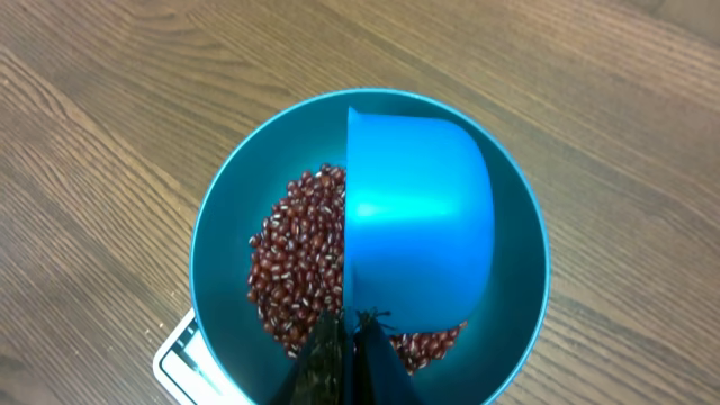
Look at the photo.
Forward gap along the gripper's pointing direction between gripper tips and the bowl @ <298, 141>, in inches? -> 5 inches
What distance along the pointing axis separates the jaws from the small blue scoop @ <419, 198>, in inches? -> 1 inch
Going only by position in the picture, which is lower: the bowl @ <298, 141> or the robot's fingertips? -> the robot's fingertips
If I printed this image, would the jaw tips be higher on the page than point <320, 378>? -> yes
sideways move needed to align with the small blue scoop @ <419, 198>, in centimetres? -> right by 2 centimetres
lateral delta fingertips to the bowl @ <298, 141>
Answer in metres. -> left by 0.03 metres
